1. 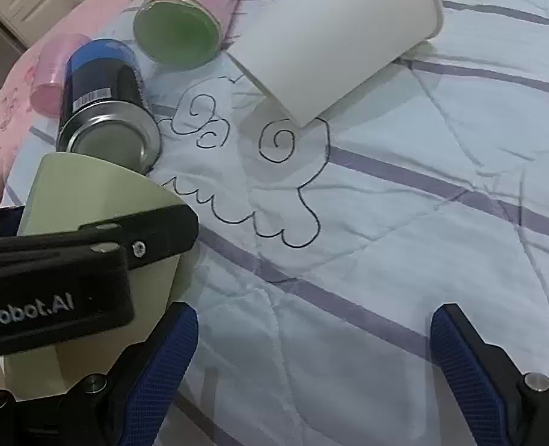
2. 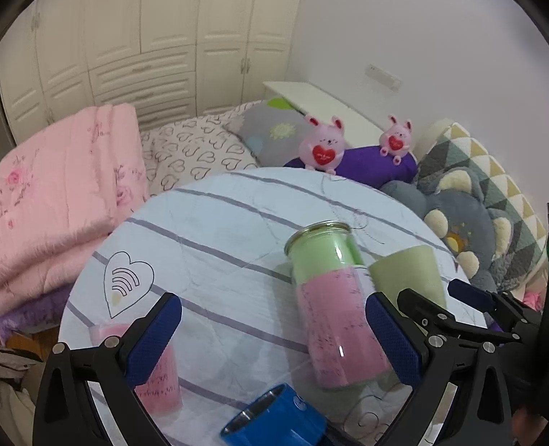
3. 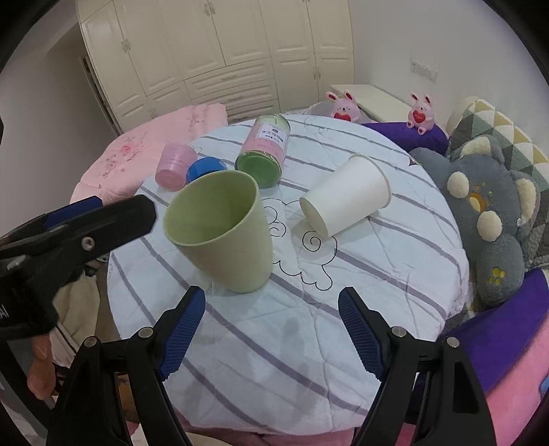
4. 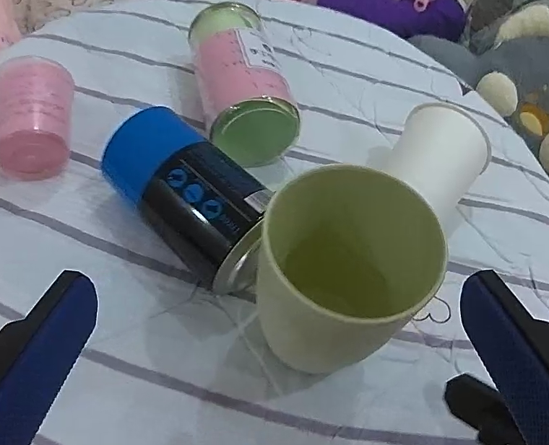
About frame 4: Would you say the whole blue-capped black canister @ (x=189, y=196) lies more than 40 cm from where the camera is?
No

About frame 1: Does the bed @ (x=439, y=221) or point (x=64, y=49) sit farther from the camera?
point (x=64, y=49)

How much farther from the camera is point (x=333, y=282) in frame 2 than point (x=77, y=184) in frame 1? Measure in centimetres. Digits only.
3.1

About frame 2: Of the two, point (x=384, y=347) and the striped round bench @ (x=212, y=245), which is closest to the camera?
point (x=384, y=347)

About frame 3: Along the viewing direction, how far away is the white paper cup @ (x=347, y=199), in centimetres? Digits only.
19.8

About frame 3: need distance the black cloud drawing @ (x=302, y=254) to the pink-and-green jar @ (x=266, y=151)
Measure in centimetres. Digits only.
13.8

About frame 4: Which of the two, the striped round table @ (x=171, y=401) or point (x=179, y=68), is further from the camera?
point (x=179, y=68)

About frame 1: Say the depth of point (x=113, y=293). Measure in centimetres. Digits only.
8.5

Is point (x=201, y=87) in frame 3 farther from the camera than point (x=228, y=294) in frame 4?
Yes

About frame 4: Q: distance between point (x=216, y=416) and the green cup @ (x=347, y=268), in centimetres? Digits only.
10.7

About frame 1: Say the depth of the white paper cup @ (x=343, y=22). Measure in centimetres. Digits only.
13.4

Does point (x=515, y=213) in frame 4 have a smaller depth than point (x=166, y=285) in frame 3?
No

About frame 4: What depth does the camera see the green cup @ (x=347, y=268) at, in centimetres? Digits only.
24.3

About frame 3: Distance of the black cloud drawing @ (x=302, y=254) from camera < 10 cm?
No

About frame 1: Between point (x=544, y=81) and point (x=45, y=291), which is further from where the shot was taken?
point (x=544, y=81)

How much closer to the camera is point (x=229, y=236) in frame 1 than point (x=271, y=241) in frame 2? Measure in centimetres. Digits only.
6.7

